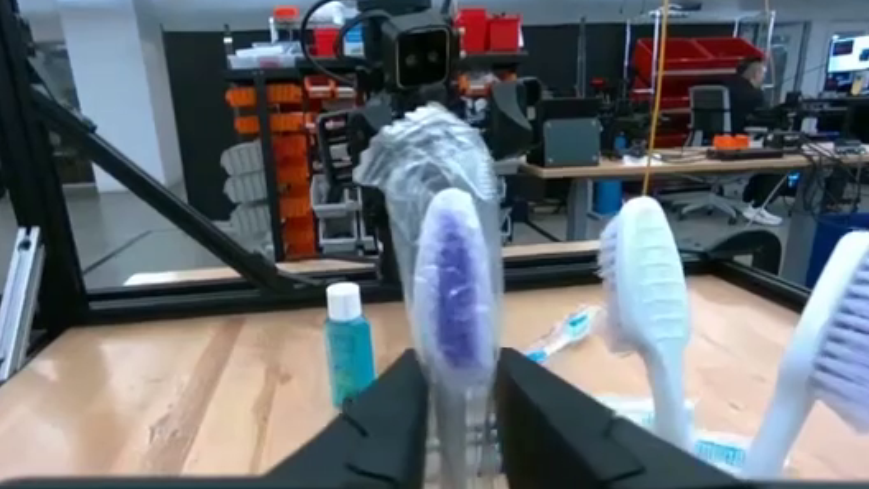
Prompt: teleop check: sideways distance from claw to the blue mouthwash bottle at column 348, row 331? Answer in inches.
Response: About 2.1 inches left, I think.

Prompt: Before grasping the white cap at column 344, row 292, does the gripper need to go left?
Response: Yes

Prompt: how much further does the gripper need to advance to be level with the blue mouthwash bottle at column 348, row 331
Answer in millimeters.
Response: I'd say 224 millimeters.

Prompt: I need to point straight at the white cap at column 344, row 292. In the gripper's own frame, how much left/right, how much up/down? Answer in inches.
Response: Move 2.1 inches left and 3.1 inches down.

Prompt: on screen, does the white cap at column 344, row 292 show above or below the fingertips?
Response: The white cap at column 344, row 292 appears above the fingertips in the frame.

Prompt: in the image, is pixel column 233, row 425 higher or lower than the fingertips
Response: Pixel column 233, row 425 is lower in the image.

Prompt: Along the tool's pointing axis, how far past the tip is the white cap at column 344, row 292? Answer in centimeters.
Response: The white cap at column 344, row 292: 23.3 centimeters.

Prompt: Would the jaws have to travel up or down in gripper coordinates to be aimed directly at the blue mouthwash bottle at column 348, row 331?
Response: Move down.

